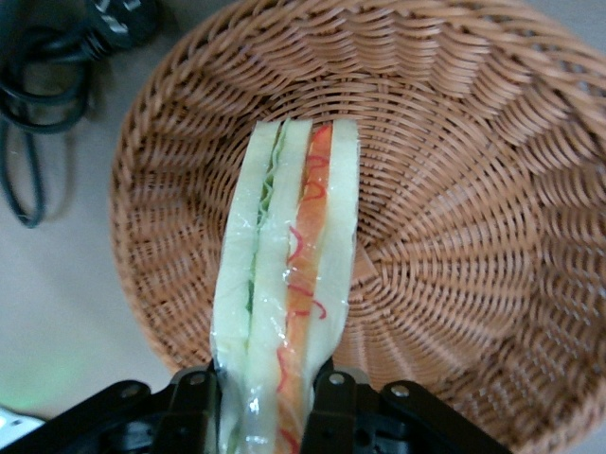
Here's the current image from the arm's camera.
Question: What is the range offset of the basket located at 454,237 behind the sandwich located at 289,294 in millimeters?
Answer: 74

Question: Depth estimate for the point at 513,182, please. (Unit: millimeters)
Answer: 194

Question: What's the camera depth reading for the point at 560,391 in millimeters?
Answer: 195

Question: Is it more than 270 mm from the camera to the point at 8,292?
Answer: Yes.

